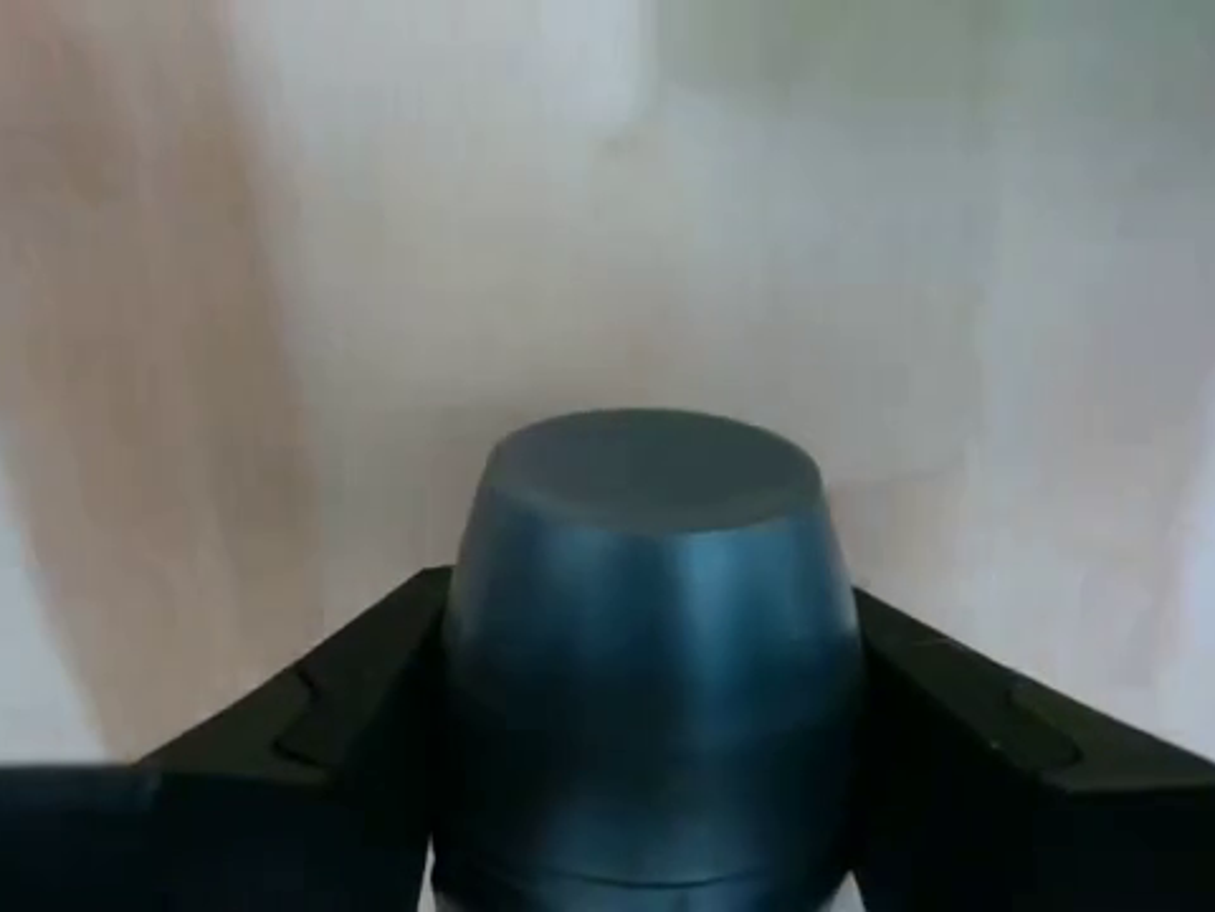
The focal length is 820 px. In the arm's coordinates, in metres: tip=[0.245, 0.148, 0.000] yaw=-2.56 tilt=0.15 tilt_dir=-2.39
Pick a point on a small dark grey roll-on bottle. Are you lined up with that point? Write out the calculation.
Small dark grey roll-on bottle: at (656, 647)
Where the gripper would land: (626, 598)
Offset right in the image ≈ -0.007 m, after correcting for the viewing angle (in raw pixels, the point is right of the landing spot)
Offset up in the image ≈ 0.015 m, after correcting for the viewing angle (in raw pixels, the point is below the landing spot)
Image right, in the arm's axes = (cos(yaw), sin(yaw)) = (cos(-2.56), sin(-2.56)) = (-0.836, -0.549)
Image up, in the arm's axes = (-sin(yaw), cos(yaw)) = (0.549, -0.836)
Move = offset right · image right + offset up · image up = -0.007 · (-0.836, -0.549) + 0.015 · (0.549, -0.836) = (0.014, -0.009) m
Goal = tip + move = (0.245, 0.148) + (0.014, -0.009) = (0.259, 0.139) m
Length of the move = √(0.014² + (-0.009)²) = 0.017 m
Lined up (within 0.02 m)? 0.017 < 0.02, so yes
